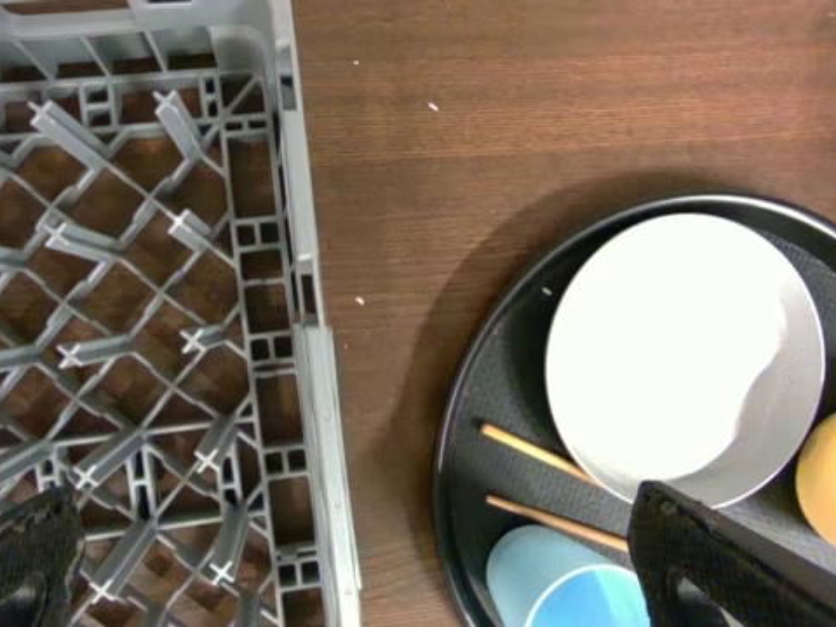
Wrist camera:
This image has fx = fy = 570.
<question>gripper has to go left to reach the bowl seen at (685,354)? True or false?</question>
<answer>false</answer>
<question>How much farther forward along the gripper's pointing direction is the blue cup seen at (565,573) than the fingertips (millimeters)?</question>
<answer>~122 mm</answer>
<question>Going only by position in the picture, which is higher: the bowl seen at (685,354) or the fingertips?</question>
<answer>the bowl seen at (685,354)</answer>
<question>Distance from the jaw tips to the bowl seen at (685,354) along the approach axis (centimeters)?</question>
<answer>~24.9 cm</answer>
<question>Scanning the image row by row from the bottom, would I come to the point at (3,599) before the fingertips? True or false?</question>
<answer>true</answer>
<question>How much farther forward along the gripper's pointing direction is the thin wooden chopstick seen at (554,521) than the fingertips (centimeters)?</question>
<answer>~19.4 cm</answer>
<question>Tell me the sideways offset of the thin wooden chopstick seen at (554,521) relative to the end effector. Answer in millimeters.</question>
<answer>right 124 mm</answer>
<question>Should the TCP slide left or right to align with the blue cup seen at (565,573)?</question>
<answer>right</answer>
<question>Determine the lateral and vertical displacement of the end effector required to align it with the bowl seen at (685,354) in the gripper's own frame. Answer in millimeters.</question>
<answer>right 213 mm, then down 113 mm</answer>
